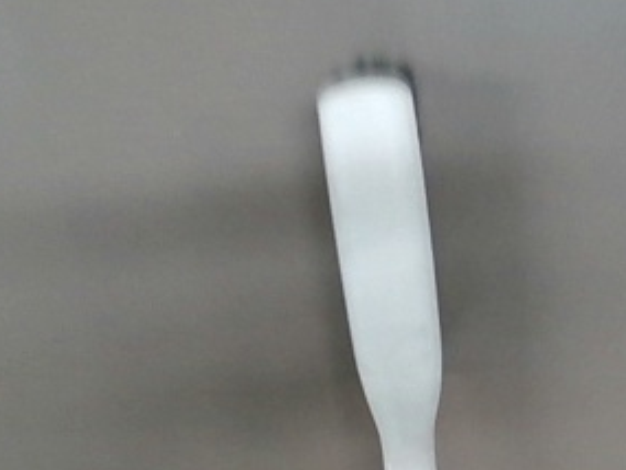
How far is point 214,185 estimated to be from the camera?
15.64 inches

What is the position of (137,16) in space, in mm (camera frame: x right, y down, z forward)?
(-75, -94, 385)

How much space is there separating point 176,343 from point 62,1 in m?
0.163

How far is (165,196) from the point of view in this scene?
1.321 feet

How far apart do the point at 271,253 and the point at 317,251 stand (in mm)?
22

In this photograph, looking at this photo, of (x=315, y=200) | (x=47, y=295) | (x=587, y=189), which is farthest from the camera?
(x=47, y=295)

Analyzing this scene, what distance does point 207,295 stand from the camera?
0.411m

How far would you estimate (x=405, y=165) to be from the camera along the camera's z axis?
335 millimetres

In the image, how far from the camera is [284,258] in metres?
0.399

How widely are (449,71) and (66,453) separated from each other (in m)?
0.273

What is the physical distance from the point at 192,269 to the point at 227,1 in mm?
122

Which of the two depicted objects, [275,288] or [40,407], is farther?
[40,407]

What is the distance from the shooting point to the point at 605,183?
14.36 inches

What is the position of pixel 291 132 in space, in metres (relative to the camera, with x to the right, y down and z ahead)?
(-0.009, -0.045, 0.385)

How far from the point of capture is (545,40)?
14.01 inches

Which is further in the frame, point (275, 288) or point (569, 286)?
point (275, 288)

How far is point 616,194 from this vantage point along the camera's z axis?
0.365 meters

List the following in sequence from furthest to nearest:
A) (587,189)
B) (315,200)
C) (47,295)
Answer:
(47,295)
(315,200)
(587,189)

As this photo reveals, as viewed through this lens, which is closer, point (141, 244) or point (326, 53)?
point (326, 53)

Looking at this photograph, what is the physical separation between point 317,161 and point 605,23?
13.6cm

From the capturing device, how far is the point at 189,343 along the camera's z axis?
419mm

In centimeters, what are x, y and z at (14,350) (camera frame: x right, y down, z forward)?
(-14.8, 5.8, 43.6)

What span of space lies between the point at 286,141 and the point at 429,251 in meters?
0.085
